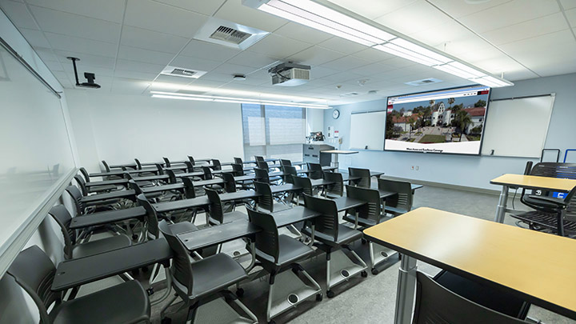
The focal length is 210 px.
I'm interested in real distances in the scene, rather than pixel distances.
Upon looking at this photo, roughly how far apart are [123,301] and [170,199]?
9.78 feet

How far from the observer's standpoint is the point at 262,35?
2508mm

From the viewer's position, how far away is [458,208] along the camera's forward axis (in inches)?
176

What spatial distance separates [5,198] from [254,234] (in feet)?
5.40

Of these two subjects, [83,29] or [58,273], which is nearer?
[58,273]

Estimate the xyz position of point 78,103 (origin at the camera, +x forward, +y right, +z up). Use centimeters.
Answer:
(537, -539, 150)

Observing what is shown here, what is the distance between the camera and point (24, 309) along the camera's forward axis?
1376mm

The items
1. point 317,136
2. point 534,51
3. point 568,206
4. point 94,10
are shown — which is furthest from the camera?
point 317,136

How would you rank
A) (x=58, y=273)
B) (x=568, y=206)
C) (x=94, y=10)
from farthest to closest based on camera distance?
(x=568, y=206) → (x=94, y=10) → (x=58, y=273)

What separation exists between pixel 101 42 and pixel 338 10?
2816mm

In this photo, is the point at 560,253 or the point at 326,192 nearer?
the point at 560,253

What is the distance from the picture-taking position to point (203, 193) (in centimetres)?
464

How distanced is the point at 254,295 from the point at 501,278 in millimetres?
1946

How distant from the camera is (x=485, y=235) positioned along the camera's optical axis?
51.4 inches

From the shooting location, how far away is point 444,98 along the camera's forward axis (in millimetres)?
5832

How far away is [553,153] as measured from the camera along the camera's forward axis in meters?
4.55

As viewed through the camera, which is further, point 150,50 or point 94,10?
point 150,50

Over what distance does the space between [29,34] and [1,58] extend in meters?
1.15

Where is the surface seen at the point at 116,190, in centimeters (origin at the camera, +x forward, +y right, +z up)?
(471, -387, -63)

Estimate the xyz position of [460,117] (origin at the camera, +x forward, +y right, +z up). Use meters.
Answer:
(5.61, 4.62, 1.20)

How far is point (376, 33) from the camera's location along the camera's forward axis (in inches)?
82.7

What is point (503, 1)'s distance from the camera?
6.38 feet

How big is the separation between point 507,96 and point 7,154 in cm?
824
